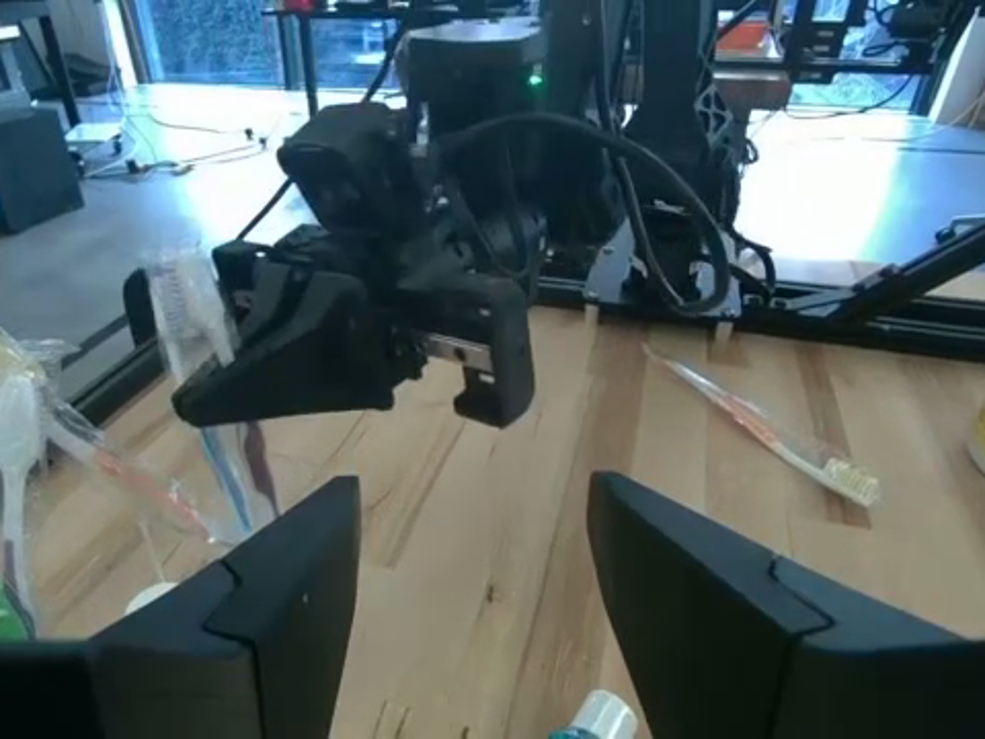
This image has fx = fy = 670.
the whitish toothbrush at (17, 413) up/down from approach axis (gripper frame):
down: 3.1 centimeters
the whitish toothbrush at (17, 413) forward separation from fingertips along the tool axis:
10.4 centimeters
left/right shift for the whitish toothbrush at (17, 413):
left: 14.4 centimeters
